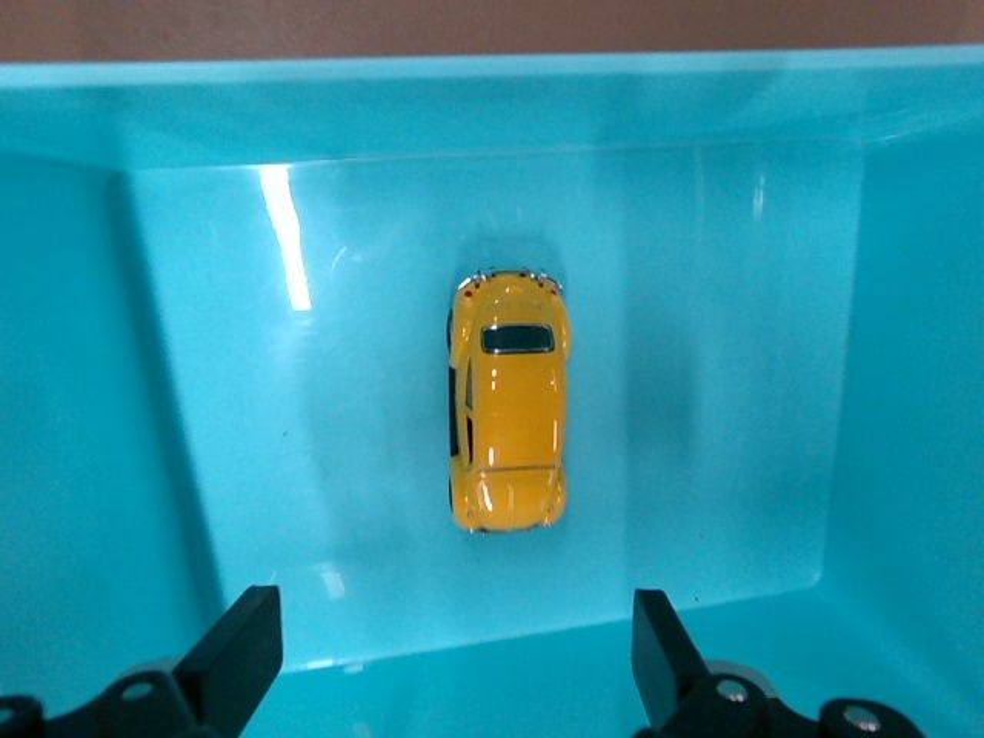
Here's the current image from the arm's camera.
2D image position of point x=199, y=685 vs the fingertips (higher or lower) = lower
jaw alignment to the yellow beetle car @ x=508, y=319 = 1 centimeter to the right, then 8 centimeters up
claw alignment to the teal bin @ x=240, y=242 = 8 centimeters to the left, then 11 centimeters up
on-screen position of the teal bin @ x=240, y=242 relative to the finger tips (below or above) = above
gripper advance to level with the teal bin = 6 centimeters
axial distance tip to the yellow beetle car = 4 centimeters
